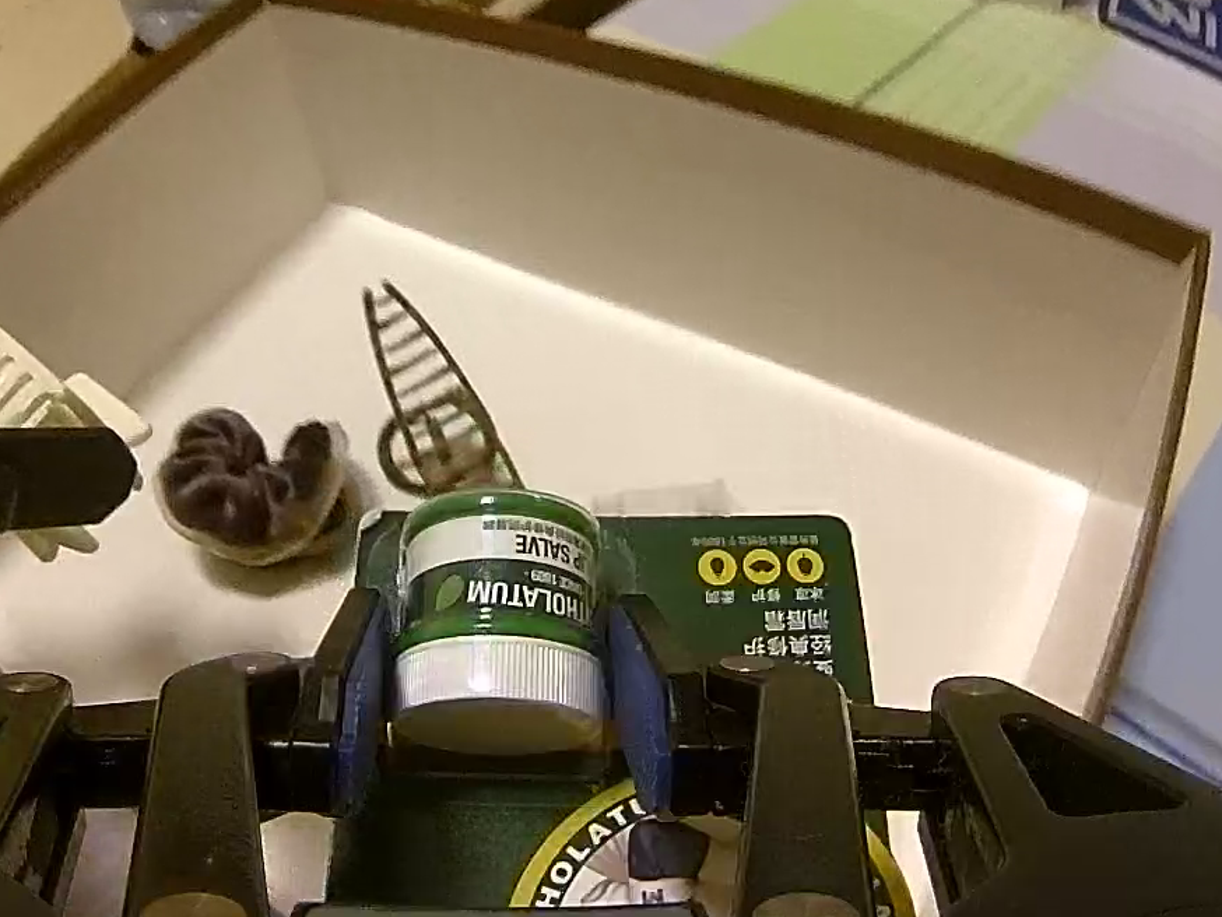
Suppose you stand behind the camera facing the same way. Which shoulder, left or right, is the dark fabric scrunchie closer to?
Answer:
left
If this picture were projected onto a screen, which side would the dark fabric scrunchie be on for the audience in front: right or left?
Answer:
left
